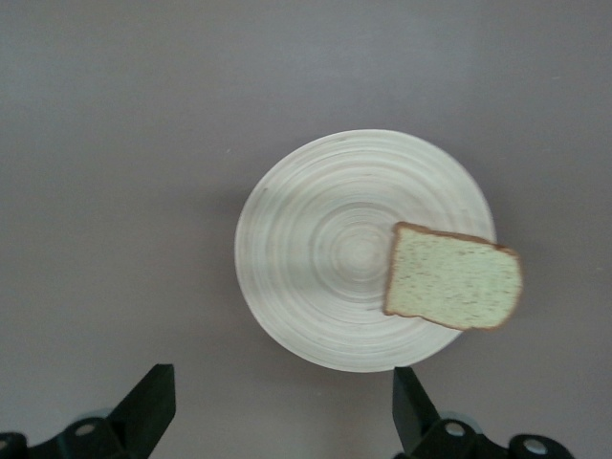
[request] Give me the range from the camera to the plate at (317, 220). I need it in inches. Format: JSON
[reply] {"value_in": 17.5}
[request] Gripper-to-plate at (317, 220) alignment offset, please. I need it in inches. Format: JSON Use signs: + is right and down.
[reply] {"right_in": 0.8, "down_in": -2.1}
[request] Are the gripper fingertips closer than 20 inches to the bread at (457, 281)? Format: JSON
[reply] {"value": true}
